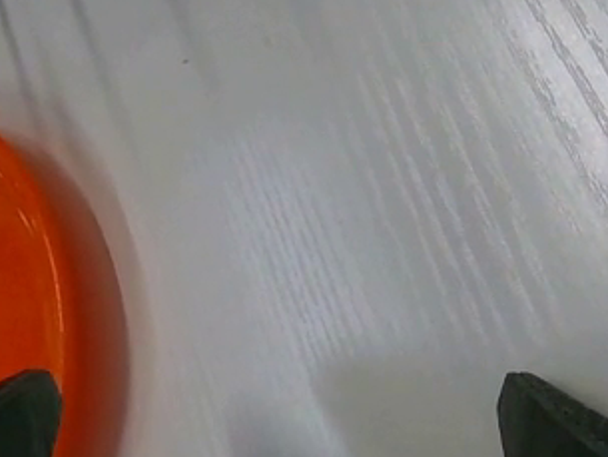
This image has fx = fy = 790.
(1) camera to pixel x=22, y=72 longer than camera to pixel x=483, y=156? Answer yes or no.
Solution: Yes.
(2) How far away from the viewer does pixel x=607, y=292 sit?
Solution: About 14 cm.
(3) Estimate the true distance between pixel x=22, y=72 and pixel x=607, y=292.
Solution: About 18 cm.
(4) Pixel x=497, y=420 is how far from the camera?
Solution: About 15 cm.
